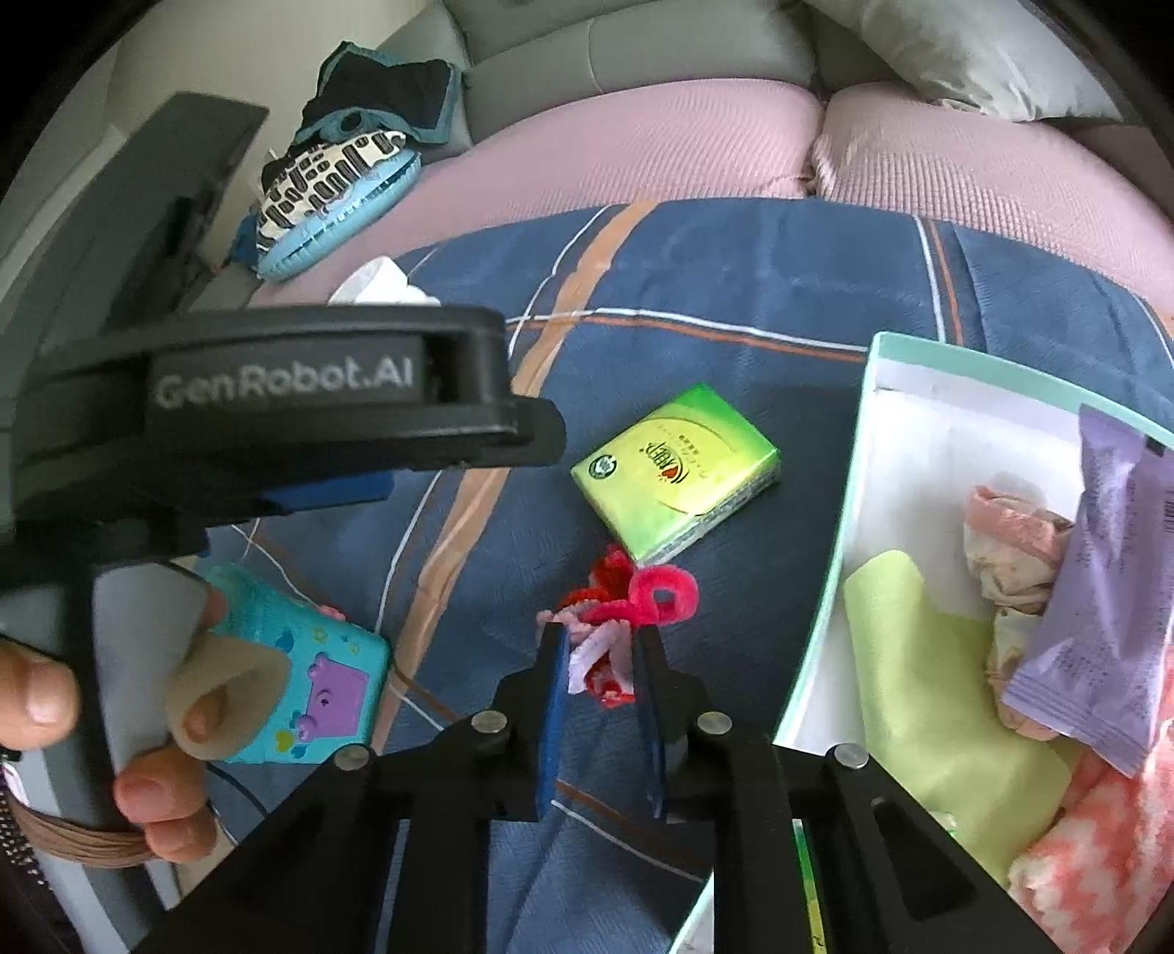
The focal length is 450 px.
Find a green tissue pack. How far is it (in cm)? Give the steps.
Location: (690, 461)
Opposite edges: (607, 524), (746, 420)
Apparent span = √((746 - 607)² + (524 - 420)²) = 174 px
True span ≈ 6.2 cm
Distance from the camera = focal length × true span / apparent span = 450 × 6.2 / 174 = 16.0 cm
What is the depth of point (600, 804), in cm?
13.3
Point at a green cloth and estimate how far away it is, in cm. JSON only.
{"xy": [935, 730], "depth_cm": 9.4}
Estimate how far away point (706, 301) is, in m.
0.207
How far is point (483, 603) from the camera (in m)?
0.186
